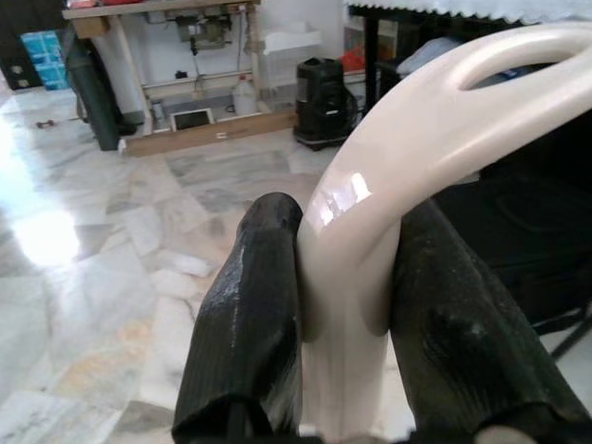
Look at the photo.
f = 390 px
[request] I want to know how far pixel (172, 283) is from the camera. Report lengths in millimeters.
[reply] 1202 millimeters
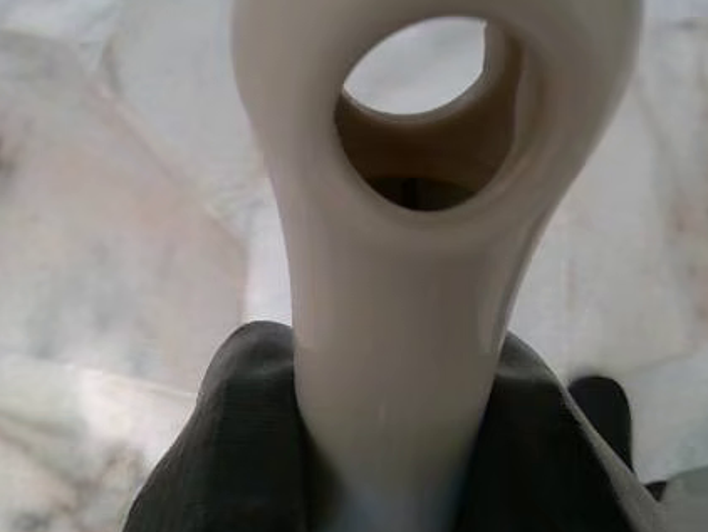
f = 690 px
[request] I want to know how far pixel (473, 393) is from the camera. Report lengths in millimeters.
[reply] 68 millimeters
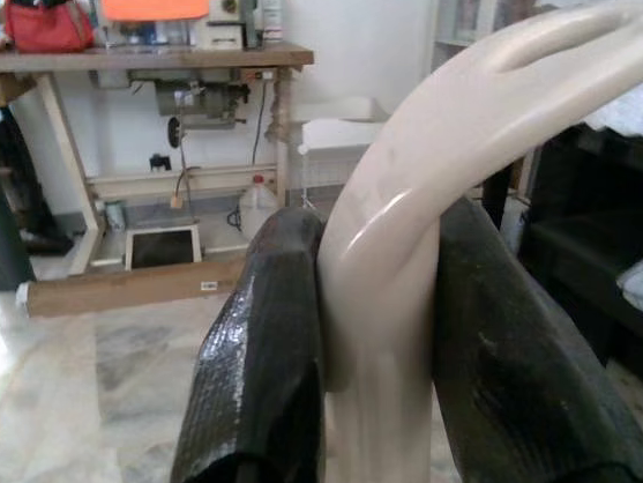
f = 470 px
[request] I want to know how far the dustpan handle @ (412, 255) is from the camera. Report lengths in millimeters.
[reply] 64 millimeters
